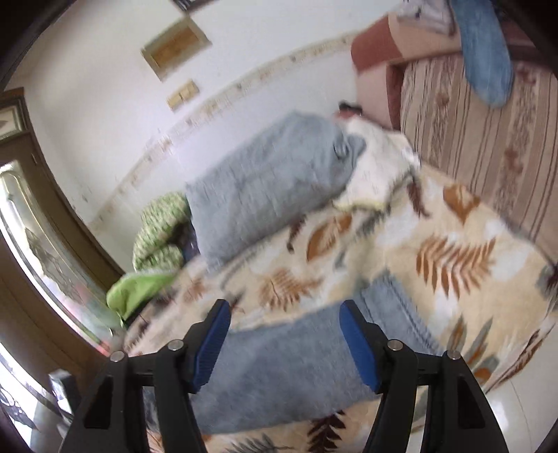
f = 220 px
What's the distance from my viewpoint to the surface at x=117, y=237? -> 115.2 cm.
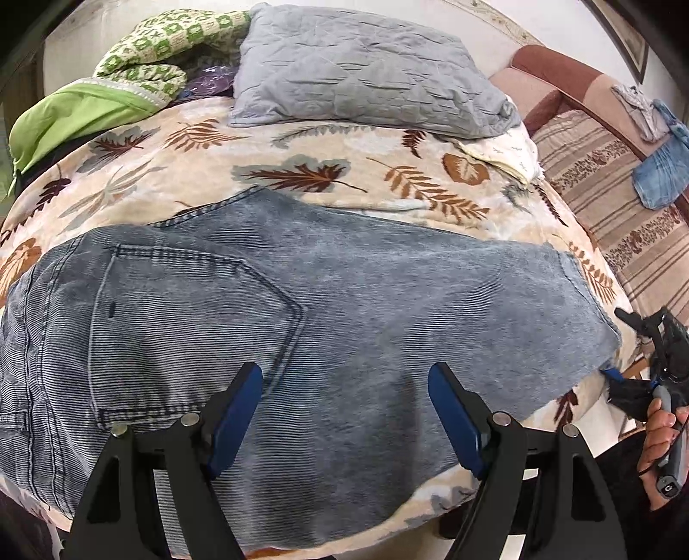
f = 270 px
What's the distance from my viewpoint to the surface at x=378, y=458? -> 11.1 cm.
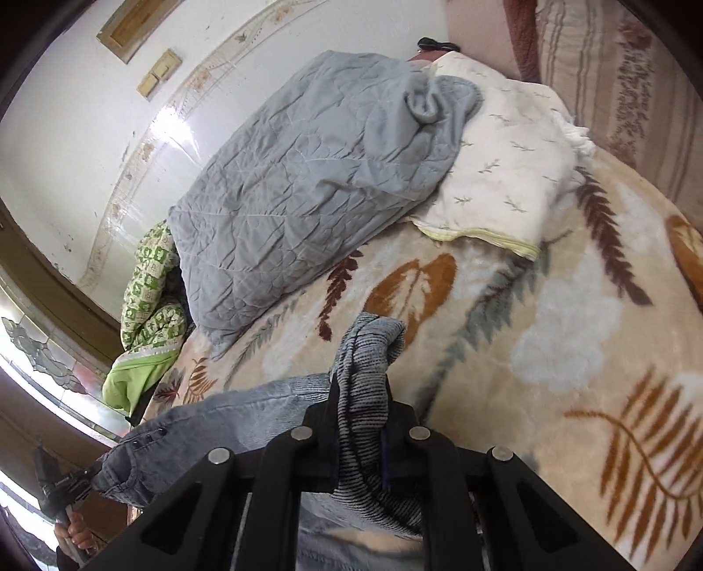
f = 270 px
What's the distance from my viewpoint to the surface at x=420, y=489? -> 6.4 cm.
